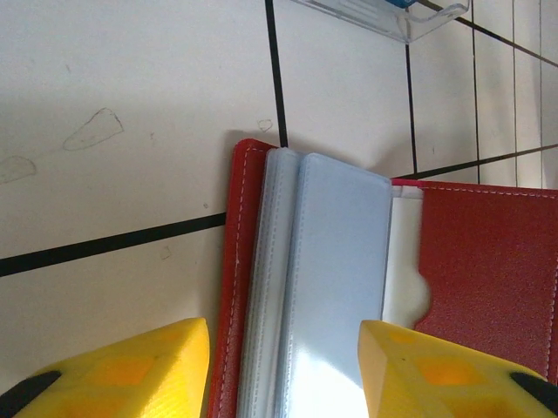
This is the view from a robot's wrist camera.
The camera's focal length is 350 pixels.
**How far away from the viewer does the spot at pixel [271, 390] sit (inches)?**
around 4.4 inches

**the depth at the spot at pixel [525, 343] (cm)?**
around 14.0 centimeters

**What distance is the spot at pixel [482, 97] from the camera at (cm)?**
around 26.4 centimeters

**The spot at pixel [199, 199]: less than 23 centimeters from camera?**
yes

